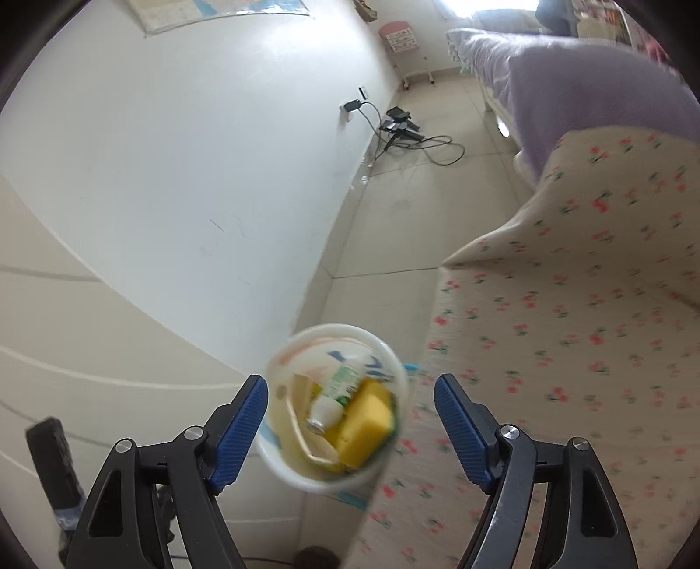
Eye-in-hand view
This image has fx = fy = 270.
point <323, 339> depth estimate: 13 in
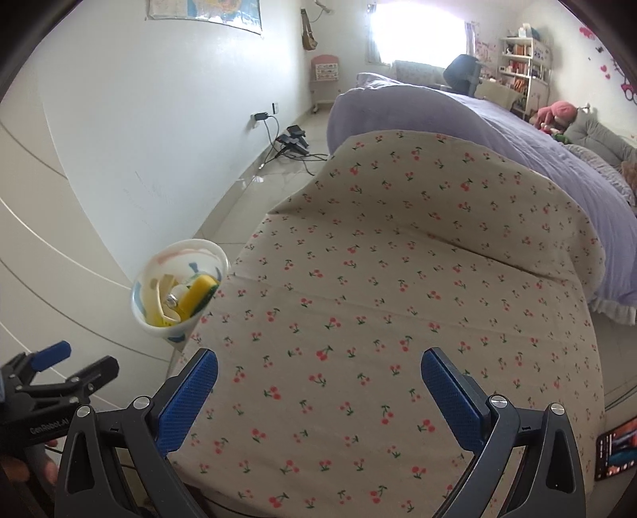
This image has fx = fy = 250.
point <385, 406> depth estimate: 8 in
